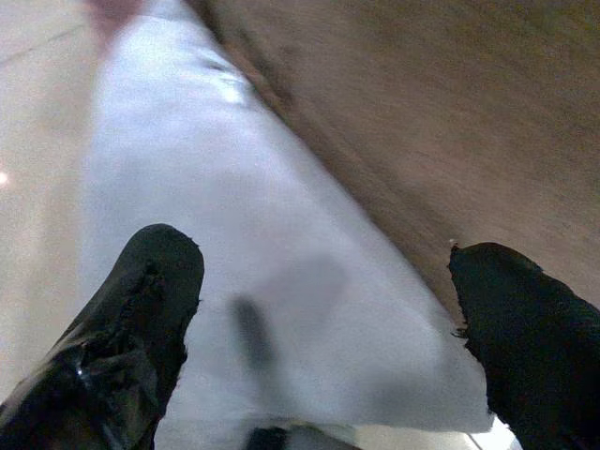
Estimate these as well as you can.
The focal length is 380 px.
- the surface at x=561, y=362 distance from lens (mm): 66
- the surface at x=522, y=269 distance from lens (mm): 83
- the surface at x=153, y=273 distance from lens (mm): 77
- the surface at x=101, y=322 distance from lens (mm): 63
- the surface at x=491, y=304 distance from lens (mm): 86
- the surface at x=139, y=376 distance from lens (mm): 65
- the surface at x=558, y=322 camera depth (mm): 68
